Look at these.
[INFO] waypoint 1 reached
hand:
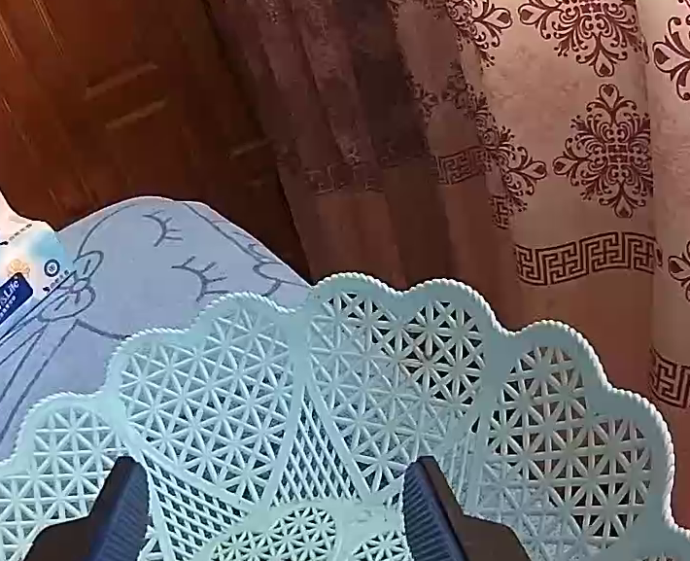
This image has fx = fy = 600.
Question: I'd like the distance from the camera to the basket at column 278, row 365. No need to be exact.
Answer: Approx. 22 centimeters

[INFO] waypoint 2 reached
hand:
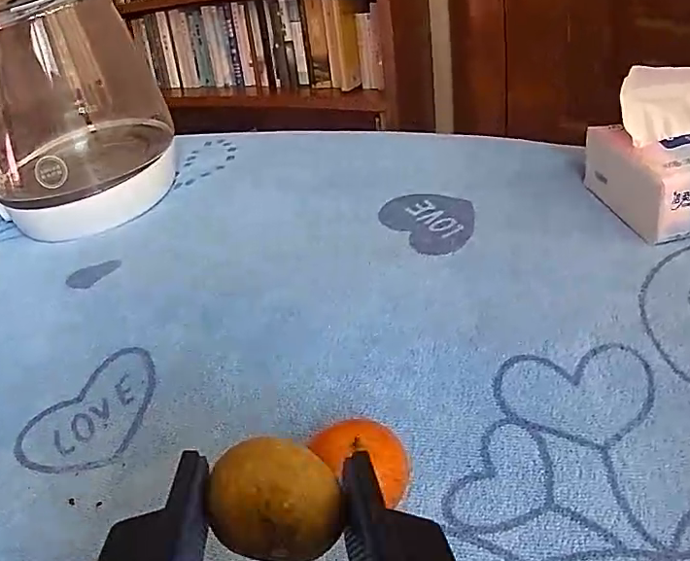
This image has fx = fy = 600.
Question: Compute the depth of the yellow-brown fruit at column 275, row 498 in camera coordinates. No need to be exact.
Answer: Approx. 11 centimeters

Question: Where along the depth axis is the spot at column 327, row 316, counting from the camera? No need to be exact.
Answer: Approx. 31 centimeters

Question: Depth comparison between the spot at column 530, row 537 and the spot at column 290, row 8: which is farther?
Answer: The spot at column 290, row 8

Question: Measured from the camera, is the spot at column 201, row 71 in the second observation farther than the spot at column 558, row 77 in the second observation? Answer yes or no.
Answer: Yes

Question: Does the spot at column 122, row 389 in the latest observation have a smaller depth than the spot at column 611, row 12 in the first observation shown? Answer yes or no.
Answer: Yes

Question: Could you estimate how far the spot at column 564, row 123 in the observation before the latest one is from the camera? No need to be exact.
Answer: Approx. 56 centimeters

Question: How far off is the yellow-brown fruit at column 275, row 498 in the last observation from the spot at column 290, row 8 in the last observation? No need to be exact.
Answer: Approx. 129 centimeters

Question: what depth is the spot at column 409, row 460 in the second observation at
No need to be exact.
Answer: Approx. 23 centimeters

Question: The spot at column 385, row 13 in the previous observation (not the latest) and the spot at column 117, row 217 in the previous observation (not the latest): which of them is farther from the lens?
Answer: The spot at column 385, row 13 in the previous observation (not the latest)

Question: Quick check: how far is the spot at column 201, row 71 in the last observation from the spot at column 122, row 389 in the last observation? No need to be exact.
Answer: Approx. 131 centimeters

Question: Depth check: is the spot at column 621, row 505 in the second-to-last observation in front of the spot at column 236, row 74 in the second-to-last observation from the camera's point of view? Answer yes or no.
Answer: Yes

